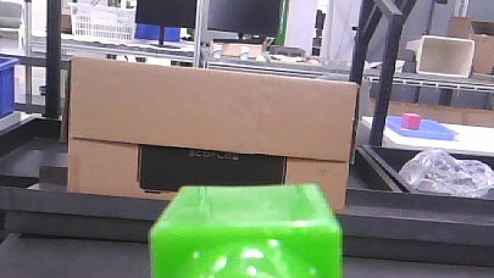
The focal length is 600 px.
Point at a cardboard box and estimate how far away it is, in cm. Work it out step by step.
Pixel: (154, 129)
Edges: (70, 123), (349, 150)
Apparent size = sqrt((349 - 70)^2 + (150 - 123)^2) = 280 px
True size: about 44.7 cm
Depth = focal length * true size / apparent size = 600 * 44.7 / 280 = 95.8 cm
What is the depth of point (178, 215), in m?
0.101
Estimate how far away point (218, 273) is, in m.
0.087
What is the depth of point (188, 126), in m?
0.951
